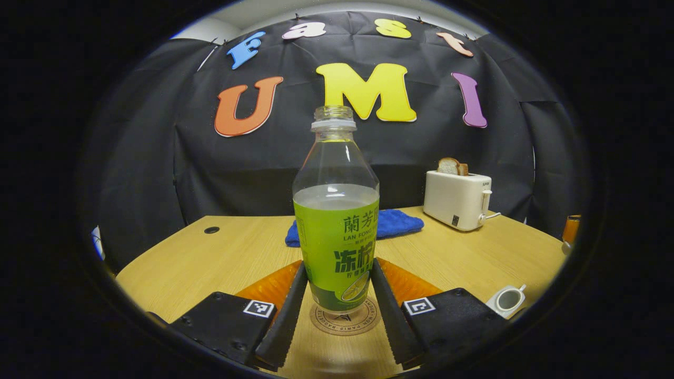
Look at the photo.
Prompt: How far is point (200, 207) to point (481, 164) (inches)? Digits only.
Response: 48.3

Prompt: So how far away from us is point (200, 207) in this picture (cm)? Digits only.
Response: 53.9

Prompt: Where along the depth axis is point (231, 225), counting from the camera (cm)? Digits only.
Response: 44.1

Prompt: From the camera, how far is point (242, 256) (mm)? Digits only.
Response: 278

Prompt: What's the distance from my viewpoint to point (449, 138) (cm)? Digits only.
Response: 52.2

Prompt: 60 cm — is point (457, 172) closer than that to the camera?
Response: Yes

